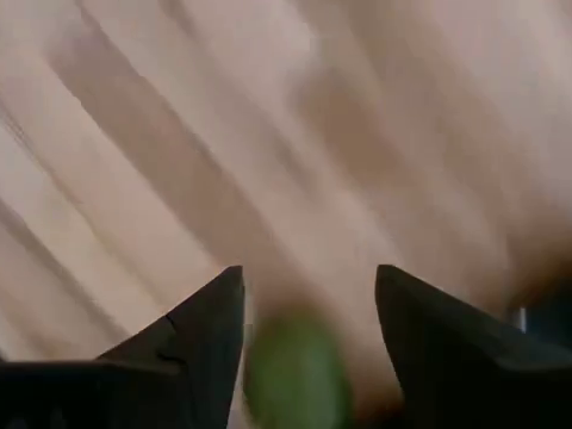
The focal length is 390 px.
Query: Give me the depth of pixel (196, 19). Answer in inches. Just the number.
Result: 8.5
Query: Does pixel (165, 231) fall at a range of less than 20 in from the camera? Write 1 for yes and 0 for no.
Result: 1
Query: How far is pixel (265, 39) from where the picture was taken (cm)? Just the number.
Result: 21.4
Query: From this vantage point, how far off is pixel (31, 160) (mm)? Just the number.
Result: 247
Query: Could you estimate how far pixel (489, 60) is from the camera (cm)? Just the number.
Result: 20.4
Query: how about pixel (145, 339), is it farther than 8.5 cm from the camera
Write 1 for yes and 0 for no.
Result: 0
